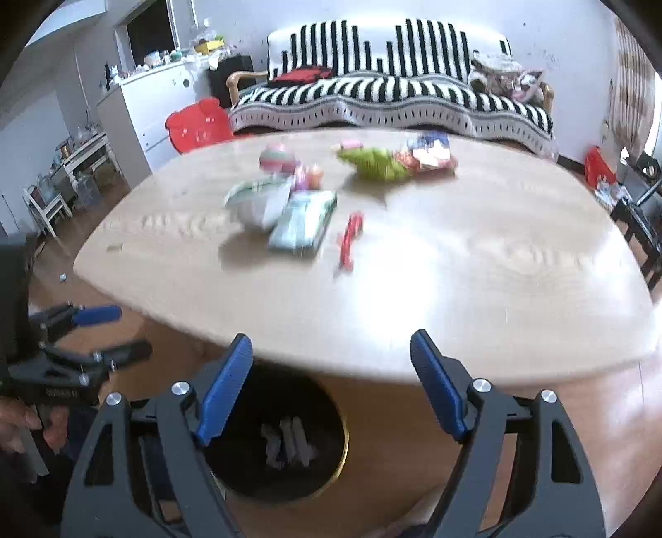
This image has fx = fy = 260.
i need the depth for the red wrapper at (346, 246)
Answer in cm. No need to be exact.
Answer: I'd estimate 27 centimeters.
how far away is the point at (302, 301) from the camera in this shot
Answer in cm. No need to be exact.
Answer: Its depth is about 23 centimeters.
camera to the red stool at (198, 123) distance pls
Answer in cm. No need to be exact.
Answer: That's 100 centimeters.
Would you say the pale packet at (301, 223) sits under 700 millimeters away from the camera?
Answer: Yep
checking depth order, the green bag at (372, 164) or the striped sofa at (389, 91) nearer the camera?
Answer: The nearer one is the green bag.
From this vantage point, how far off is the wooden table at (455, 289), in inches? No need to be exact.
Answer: I'd estimate 9 inches.
